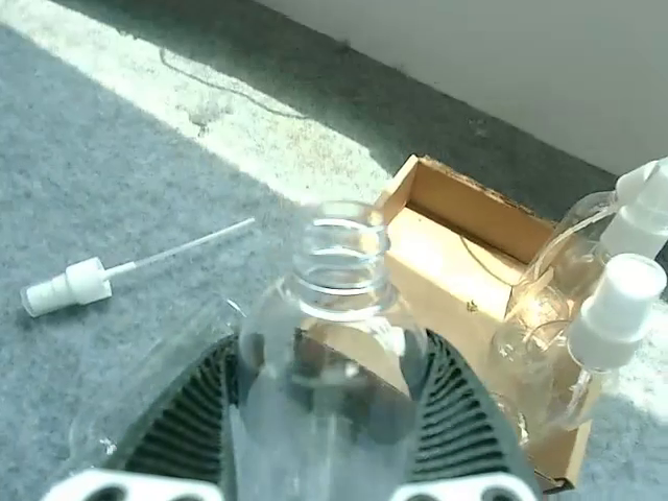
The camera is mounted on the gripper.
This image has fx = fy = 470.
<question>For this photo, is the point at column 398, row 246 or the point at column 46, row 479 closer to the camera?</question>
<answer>point at column 46, row 479</answer>
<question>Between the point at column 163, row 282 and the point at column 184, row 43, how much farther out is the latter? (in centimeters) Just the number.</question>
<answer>14</answer>
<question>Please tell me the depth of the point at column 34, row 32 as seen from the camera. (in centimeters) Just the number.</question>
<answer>40</answer>
